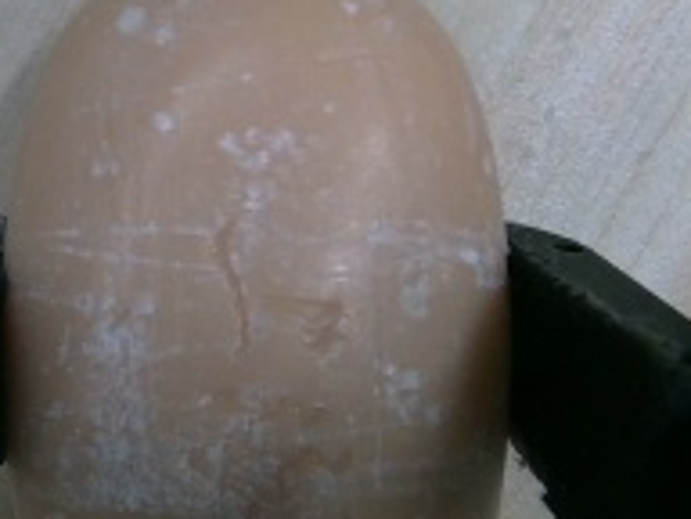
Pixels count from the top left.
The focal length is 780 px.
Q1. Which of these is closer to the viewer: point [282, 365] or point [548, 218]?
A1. point [282, 365]

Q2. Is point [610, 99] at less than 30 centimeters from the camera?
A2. Yes.

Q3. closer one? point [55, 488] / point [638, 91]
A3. point [55, 488]

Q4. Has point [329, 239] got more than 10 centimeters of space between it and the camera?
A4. No.

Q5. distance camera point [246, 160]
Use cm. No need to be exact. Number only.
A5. 7

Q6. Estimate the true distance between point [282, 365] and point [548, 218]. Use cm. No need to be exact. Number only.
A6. 6

